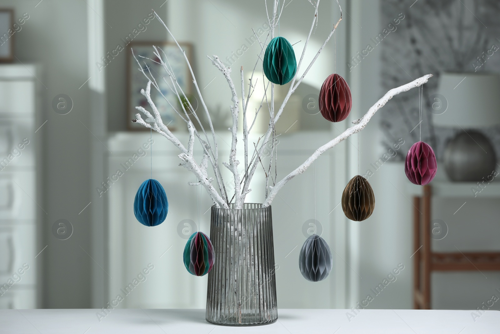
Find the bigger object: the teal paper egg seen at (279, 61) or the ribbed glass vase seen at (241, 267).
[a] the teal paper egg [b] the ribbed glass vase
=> [b] the ribbed glass vase
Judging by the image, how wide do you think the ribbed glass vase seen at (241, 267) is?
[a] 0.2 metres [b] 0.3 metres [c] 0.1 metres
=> [c] 0.1 metres
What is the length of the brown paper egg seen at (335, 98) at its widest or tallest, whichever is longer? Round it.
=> 0.1 metres
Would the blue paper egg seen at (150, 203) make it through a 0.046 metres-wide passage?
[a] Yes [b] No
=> [b] No
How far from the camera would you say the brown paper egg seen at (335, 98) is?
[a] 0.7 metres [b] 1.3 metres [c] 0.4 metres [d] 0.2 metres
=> [b] 1.3 metres
